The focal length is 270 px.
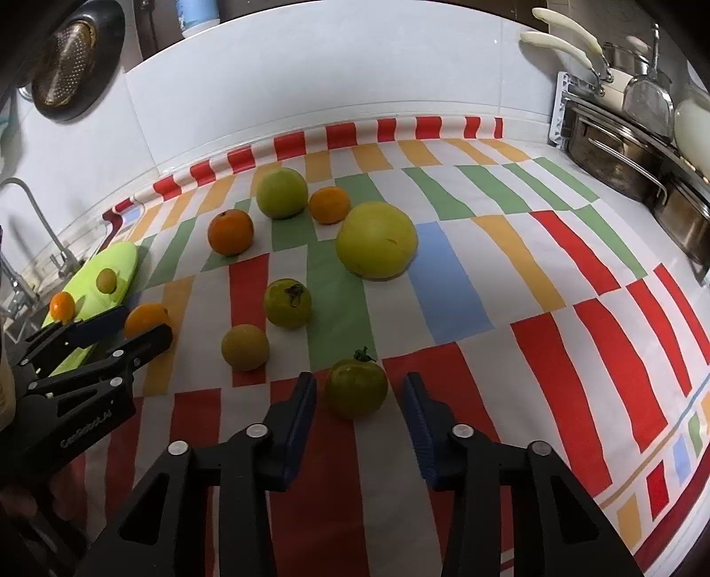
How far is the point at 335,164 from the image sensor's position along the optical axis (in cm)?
31.4

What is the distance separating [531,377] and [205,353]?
0.643 ft

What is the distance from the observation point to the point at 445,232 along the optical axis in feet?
0.68

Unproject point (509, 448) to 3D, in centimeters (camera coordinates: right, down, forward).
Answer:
(4.6, 4.4, 6.7)

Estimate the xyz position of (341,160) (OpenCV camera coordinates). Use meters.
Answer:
(-0.022, -0.187, 0.320)

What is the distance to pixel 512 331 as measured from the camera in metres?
0.14

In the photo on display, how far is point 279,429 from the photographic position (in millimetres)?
81

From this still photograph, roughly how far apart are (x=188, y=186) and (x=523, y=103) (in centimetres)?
59.9

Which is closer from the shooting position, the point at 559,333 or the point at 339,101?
the point at 559,333

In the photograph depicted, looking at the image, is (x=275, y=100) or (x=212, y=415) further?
(x=275, y=100)

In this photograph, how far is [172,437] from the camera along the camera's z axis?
0.12 m

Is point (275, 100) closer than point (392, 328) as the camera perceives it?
No

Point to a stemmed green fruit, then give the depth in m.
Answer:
(355, 387), 0.114 m

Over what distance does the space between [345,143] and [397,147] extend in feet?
0.25

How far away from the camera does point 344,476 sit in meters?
0.11

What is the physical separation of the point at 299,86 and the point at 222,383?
0.38 meters

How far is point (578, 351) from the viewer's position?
0.13m

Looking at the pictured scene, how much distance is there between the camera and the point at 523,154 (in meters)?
0.30
